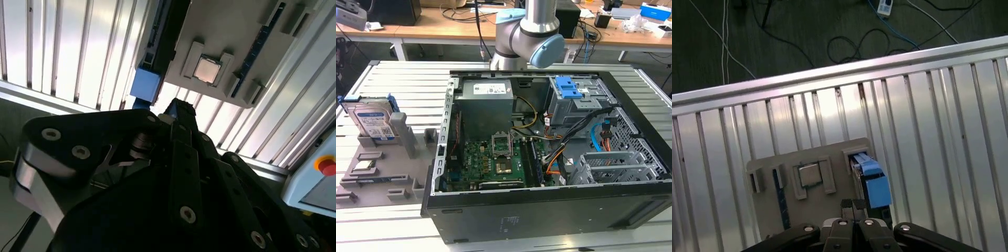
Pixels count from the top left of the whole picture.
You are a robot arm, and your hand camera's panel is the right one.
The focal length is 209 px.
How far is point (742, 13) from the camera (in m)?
1.198
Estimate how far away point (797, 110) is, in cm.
35.3
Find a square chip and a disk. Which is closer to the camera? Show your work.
Square chip: at (809, 174), depth ≈ 33.1 cm
Disk: at (873, 184), depth ≈ 19.2 cm
Depths: 19.2 < 33.1
Answer: disk
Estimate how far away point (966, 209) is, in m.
0.354
